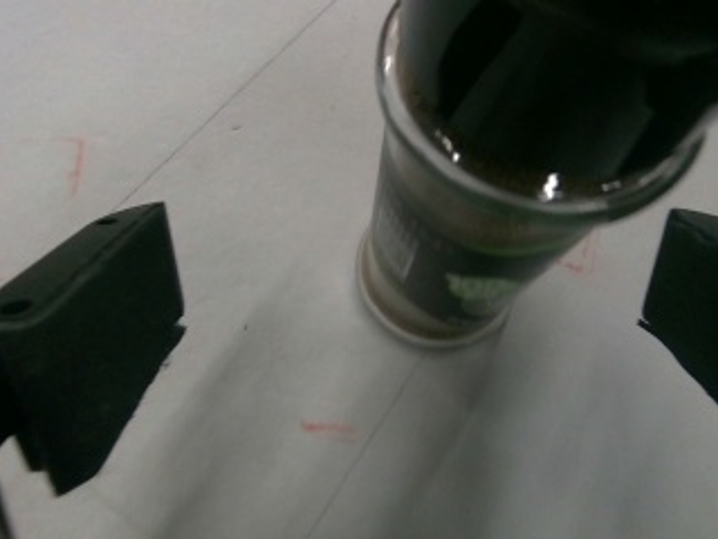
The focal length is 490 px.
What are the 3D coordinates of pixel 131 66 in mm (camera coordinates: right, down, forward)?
(-72, -64, 157)

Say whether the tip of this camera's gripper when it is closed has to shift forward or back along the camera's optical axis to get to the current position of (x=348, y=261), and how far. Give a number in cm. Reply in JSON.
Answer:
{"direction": "forward", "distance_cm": 2.8}

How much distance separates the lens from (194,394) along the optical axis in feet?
0.397

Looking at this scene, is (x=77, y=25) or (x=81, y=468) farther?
(x=77, y=25)

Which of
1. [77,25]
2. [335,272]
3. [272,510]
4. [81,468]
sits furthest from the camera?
[77,25]

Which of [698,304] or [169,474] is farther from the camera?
[169,474]

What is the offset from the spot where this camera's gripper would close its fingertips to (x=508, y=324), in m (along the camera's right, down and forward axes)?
(0.030, 0.019, 0.023)

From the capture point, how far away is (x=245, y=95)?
0.155m

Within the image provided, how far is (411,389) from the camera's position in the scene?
12.3 centimetres

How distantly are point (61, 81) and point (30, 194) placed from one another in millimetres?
40

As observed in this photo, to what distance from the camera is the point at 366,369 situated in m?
0.124

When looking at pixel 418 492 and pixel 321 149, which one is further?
pixel 321 149

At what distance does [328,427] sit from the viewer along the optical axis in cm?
11.9

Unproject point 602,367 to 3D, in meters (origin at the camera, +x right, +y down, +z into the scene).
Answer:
(0.065, 0.026, 0.126)

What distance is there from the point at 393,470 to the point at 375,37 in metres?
0.137

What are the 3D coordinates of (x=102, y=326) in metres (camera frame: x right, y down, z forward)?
(-0.033, 0.007, 0.065)

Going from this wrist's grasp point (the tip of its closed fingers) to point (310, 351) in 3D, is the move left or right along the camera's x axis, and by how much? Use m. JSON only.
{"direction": "left", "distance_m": 0.023}

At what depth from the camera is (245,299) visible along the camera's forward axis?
0.427ft

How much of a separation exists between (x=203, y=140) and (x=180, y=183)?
1.6 cm

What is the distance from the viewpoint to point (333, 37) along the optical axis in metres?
0.165

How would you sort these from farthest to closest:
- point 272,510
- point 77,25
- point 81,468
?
point 77,25 → point 272,510 → point 81,468

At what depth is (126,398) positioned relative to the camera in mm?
70

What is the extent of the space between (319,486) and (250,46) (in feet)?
0.446

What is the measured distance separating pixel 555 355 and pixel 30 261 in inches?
5.55

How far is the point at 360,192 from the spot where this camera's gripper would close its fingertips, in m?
0.041

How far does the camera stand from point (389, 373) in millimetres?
124

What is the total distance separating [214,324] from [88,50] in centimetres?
10.2
